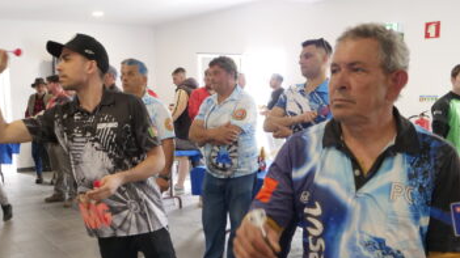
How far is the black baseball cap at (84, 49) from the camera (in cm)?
200.2
